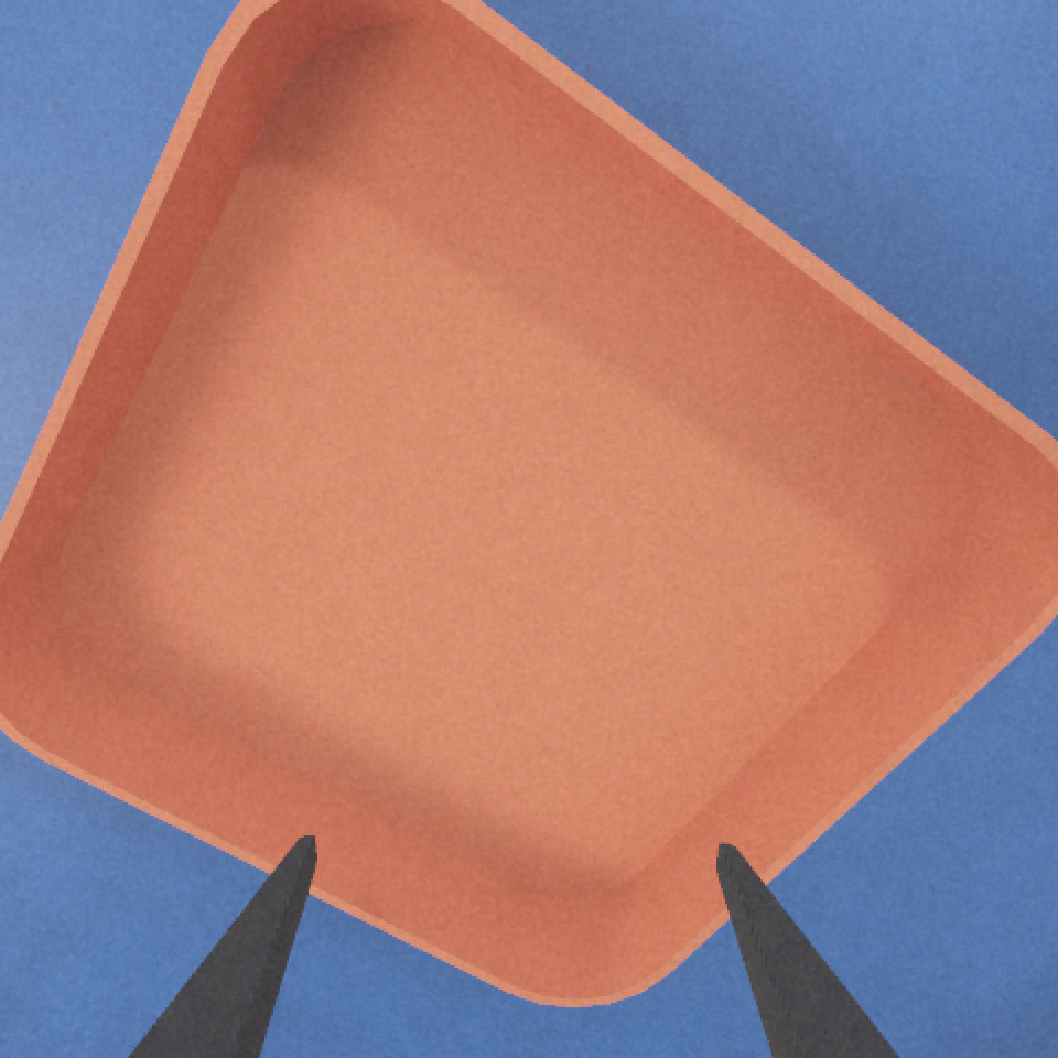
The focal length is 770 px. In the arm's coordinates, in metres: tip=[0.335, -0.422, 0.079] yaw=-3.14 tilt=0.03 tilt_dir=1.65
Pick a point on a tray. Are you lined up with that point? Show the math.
Tray: at (497, 508)
Spot straight below the gripper: (513, 545)
Error right in the image ≈ -0.005 m
Error up in the image ≈ 0.014 m
Image right, in the arm's axes = (cos(yaw), sin(yaw)) = (cos(-3.14), sin(-3.14)) = (-1.000, -0.002)
Image up, in the arm's axes = (-sin(yaw), cos(yaw)) = (0.002, -1.000)
Move = error right × image right + error up × image up = -0.005 × (-1.000, -0.002) + 0.014 × (0.002, -1.000) = (0.005, -0.014) m
Target = tip + move = (0.335, -0.422) + (0.005, -0.014) = (0.340, -0.436) m
Length of the move = √(0.005² + (-0.014)²) = 0.015 m
Lined up (within 0.02 m)? 0.015 < 0.02, so yes
